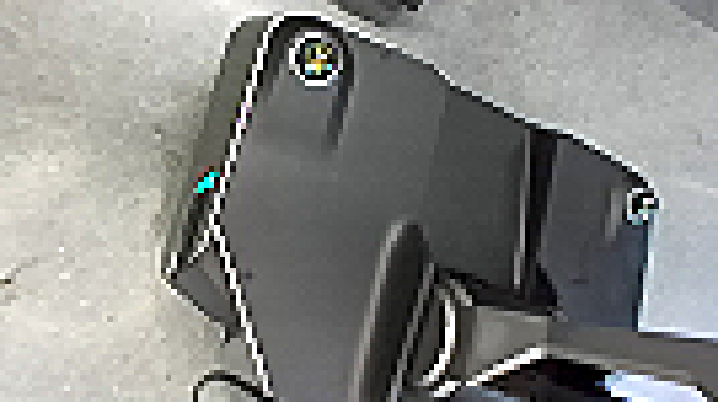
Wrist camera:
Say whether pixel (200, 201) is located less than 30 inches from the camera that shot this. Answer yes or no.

yes

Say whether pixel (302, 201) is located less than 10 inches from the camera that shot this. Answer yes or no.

no

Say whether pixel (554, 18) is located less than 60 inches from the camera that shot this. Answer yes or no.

yes

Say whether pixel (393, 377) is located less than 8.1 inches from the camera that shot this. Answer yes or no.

no

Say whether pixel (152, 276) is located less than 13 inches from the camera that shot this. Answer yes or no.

no

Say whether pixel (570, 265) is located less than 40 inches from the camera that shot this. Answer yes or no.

yes

